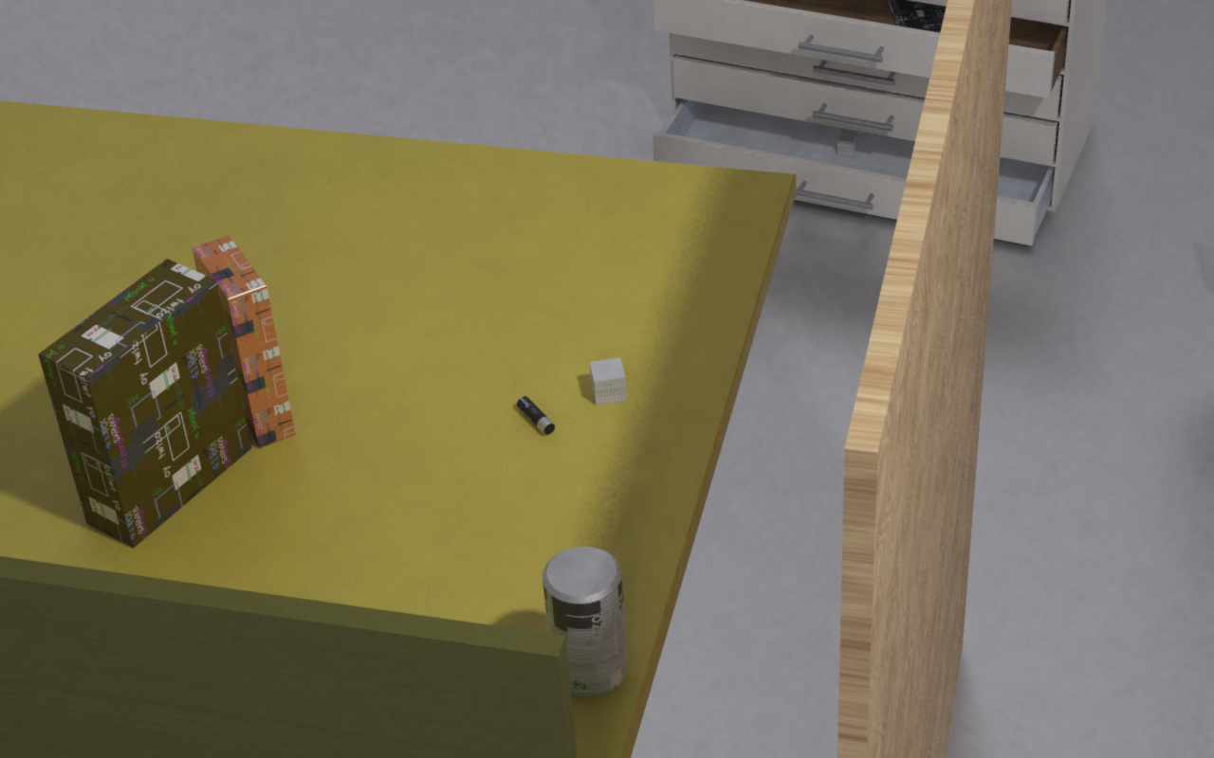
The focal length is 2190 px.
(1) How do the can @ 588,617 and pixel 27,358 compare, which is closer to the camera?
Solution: can @ 588,617
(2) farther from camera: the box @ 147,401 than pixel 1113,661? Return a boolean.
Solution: False
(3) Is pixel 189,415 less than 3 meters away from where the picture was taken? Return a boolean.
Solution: True
